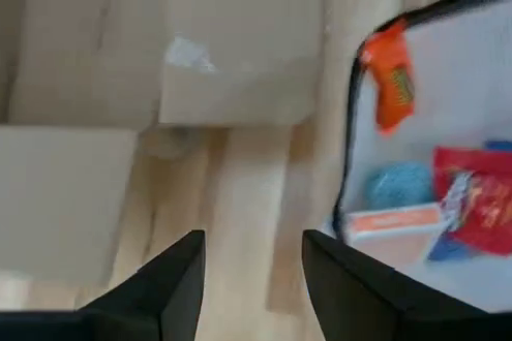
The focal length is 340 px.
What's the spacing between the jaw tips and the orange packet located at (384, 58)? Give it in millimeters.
That's about 218 mm.
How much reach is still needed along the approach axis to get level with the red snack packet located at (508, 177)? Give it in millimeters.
About 144 mm along the axis.
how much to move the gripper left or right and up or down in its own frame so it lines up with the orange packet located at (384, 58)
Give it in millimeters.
Shift 110 mm right and 63 mm up.
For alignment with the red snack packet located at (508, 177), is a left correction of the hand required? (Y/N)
N
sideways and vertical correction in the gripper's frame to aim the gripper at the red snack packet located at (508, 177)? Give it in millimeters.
It's 203 mm right and 22 mm down.
